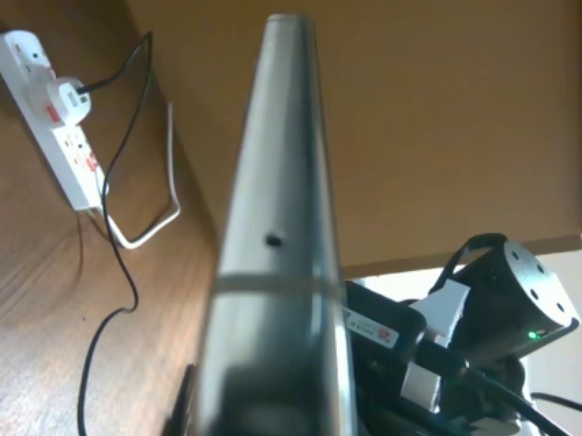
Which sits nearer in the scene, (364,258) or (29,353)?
(29,353)

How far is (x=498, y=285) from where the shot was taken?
24.6 cm

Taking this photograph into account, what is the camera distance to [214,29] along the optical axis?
82.3 centimetres

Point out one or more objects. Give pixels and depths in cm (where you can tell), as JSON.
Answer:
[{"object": "thick white cord", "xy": [158, 228]}, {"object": "white plug", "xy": [64, 101], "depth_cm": 47.4}]

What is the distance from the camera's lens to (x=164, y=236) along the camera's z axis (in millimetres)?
764

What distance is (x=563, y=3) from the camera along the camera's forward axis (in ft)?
2.407

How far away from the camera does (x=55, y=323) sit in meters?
0.473

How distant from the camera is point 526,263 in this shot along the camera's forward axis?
10.23 inches

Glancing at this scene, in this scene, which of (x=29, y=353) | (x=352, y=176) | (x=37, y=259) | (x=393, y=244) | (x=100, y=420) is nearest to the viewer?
(x=29, y=353)

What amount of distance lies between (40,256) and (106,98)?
0.303m

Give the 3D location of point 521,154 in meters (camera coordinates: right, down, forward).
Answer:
(0.448, -0.123, 0.854)

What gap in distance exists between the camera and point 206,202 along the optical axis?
98.7 centimetres

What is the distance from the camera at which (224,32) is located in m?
0.823

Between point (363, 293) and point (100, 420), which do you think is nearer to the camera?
point (363, 293)

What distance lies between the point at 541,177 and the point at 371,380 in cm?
82.3

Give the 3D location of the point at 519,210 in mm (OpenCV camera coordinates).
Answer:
(472, -16, 904)

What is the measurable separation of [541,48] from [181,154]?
702mm

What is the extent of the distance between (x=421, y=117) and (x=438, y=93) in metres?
0.053
